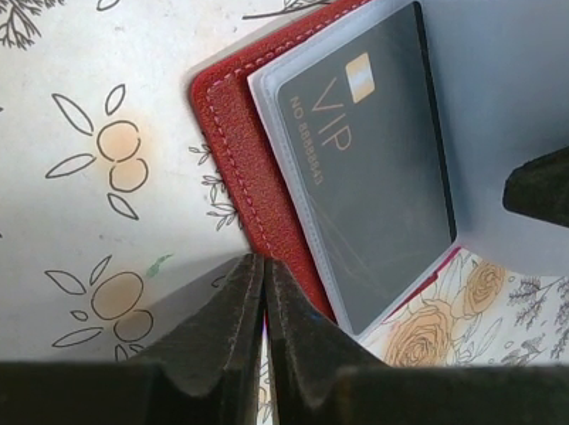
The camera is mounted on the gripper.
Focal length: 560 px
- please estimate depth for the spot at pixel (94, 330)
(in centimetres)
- About 12.9 centimetres
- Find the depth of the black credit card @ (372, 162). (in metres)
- About 0.157 metres
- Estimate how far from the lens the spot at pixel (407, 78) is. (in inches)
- About 6.1 inches
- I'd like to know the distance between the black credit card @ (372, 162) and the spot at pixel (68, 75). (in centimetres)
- About 8.4 centimetres
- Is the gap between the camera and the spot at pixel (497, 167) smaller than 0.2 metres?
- Yes
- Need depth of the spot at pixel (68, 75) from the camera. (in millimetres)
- About 108 millimetres
